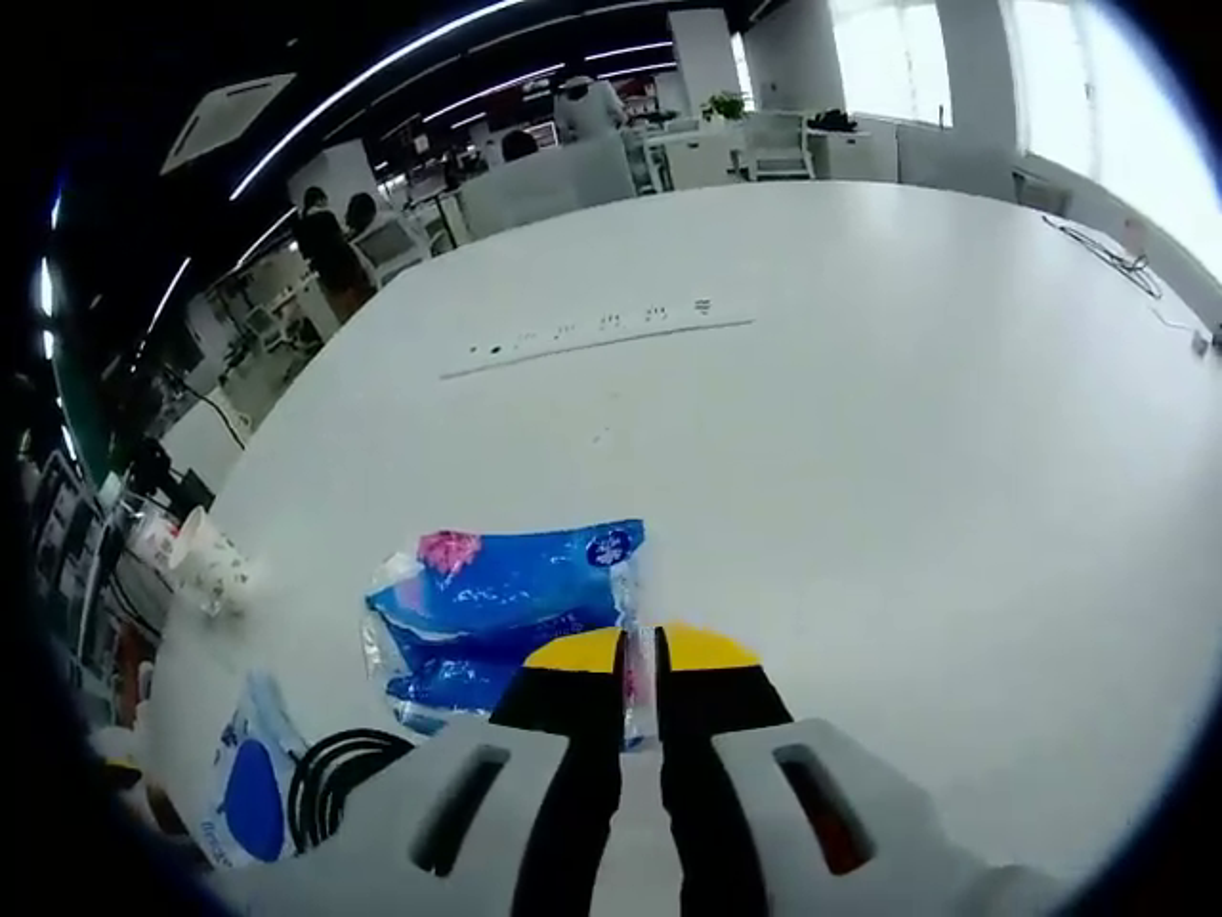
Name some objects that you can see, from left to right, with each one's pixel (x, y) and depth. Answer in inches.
1. white office chair: [390, 245]; 84.5 in
2. blue and white packet: [447, 625]; 6.6 in
3. white office chair: [774, 146]; 86.6 in

